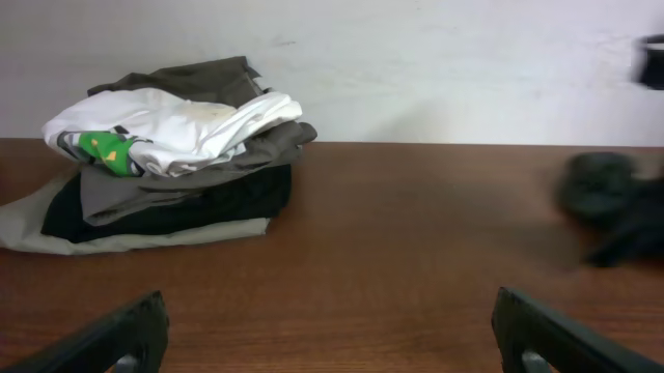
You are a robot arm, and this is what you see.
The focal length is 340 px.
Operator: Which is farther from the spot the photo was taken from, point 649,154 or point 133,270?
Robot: point 649,154
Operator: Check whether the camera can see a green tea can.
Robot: no
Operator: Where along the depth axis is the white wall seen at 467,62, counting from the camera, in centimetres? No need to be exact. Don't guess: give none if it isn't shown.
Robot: roughly 57 cm
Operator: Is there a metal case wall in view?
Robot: no
